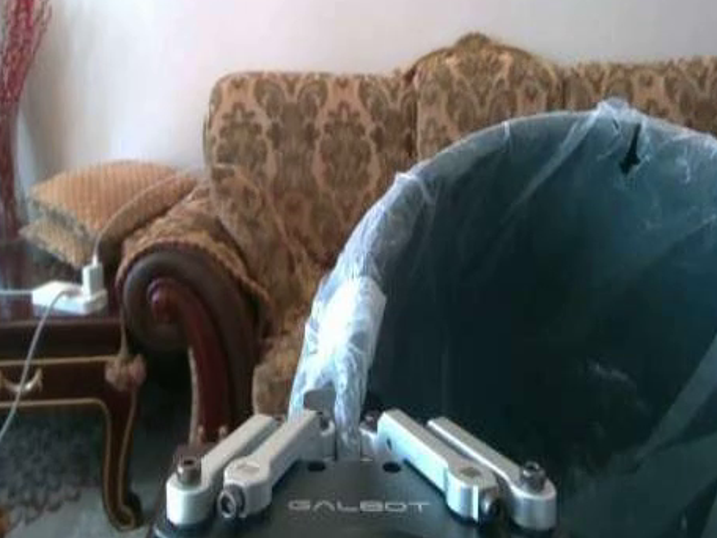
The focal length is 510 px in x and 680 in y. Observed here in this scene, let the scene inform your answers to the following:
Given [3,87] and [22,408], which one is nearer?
[22,408]

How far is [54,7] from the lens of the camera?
1871mm

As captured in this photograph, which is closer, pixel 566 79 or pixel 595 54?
pixel 566 79

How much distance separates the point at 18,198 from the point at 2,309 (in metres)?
0.624

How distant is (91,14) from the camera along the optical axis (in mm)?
1891

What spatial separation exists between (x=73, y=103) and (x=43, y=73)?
0.143 metres

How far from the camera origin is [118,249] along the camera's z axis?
1.445 meters

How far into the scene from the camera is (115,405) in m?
1.350

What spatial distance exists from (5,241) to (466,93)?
5.705 feet

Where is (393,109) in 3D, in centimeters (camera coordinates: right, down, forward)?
(12.0, -42.8, 181.6)

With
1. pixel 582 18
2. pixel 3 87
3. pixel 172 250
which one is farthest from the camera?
pixel 582 18

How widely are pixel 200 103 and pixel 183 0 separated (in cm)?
30.3

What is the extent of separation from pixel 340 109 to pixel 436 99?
34.5cm

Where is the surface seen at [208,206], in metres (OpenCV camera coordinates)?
(-0.432, -0.134, 1.424)

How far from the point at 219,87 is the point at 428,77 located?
0.748m

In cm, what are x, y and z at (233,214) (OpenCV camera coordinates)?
(-33.7, -11.0, 134.0)

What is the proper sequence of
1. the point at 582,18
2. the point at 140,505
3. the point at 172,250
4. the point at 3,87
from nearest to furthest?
the point at 172,250 → the point at 140,505 → the point at 3,87 → the point at 582,18

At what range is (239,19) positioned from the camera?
195.8cm

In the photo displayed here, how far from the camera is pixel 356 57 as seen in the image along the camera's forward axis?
203.6cm

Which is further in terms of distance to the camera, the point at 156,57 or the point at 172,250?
the point at 156,57

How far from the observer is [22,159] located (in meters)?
1.962

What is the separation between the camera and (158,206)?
159.7 cm

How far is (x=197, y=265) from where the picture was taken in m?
1.227
